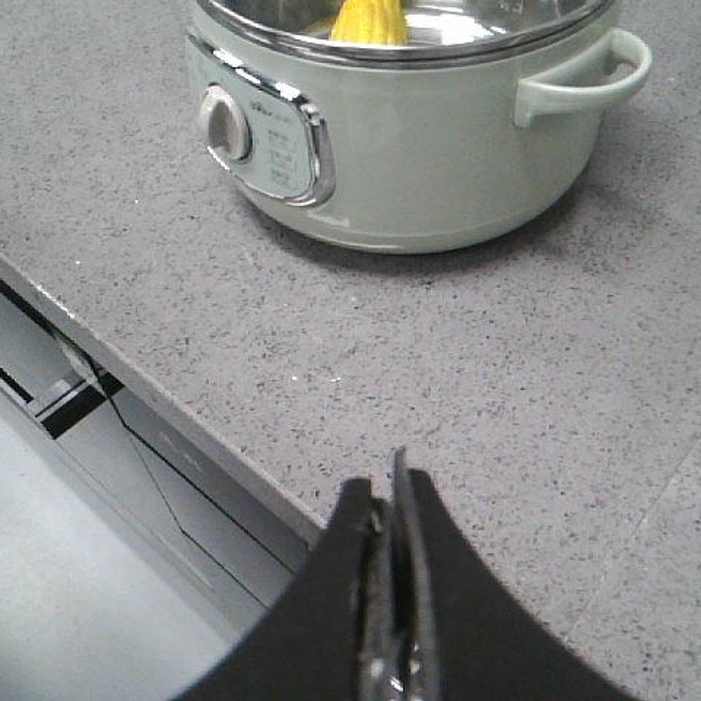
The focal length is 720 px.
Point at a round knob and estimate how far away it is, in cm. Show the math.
Position in the image: (222, 120)
Edges: (210, 86), (236, 160)
Size in pixels = √((236 - 210)² + (160 - 86)²) = 78 px
True size ≈ 3.9 cm
Depth = focal length × true size / size in pixels = 720 × 3.9 / 78 = 36.0 cm
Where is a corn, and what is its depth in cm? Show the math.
Position in the image: (355, 28)
Edges: (336, 22), (405, 22)
Size in pixels = 405 - 336 = 69 px
True size ≈ 4.2 cm
Depth = focal length × true size / size in pixels = 720 × 4.2 / 69 = 43.8 cm
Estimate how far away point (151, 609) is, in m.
1.135
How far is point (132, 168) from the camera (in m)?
0.491
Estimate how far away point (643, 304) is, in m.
0.407
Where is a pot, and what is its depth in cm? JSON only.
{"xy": [430, 145], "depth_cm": 34.8}
